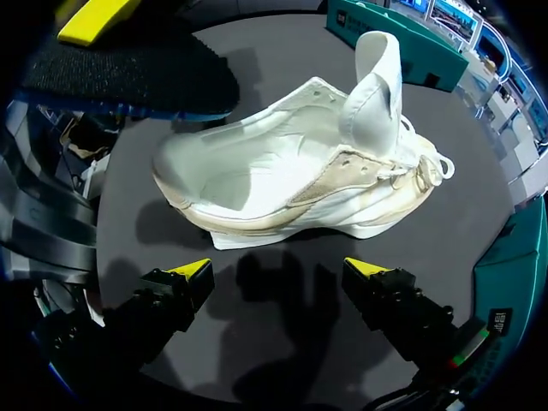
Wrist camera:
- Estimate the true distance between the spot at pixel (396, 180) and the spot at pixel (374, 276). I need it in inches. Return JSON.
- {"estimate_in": 3.4}
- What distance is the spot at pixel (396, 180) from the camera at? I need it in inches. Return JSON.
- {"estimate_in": 4.9}
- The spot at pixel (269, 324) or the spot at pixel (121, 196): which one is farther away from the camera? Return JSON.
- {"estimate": "spot at pixel (121, 196)"}
